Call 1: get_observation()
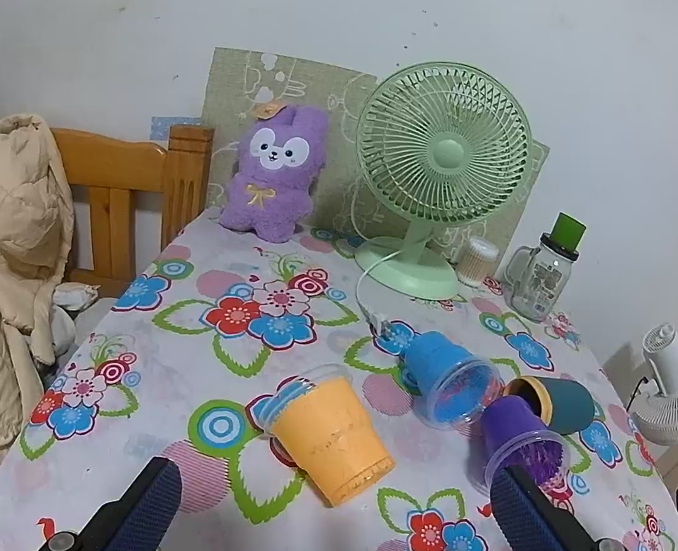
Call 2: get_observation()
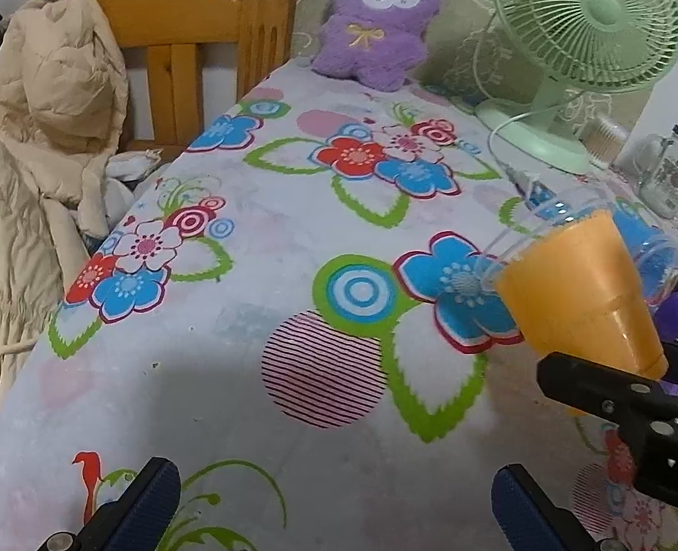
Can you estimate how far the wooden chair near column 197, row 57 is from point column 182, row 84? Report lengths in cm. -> 5.4 centimeters
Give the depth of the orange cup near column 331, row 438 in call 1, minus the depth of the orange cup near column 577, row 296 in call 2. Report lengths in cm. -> 10.2 centimeters
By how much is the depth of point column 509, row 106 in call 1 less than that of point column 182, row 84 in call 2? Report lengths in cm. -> 15.1 centimeters
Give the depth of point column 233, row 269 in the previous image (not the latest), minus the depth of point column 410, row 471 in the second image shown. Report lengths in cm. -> 35.2 centimeters
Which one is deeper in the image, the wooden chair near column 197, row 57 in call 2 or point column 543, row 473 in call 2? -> the wooden chair near column 197, row 57 in call 2
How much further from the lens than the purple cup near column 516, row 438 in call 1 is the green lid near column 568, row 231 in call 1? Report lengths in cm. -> 29.7 centimeters
